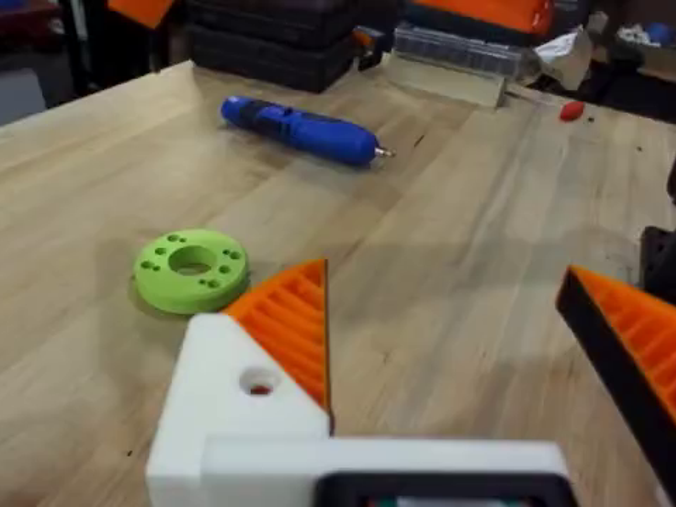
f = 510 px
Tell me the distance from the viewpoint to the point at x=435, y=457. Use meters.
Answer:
About 0.102 m.
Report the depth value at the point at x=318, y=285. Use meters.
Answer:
0.174 m.
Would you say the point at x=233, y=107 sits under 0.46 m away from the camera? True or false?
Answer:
false
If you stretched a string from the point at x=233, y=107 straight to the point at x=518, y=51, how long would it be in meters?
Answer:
Looks like 0.441 m.
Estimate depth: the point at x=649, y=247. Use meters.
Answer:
Roughly 0.503 m from the viewpoint.
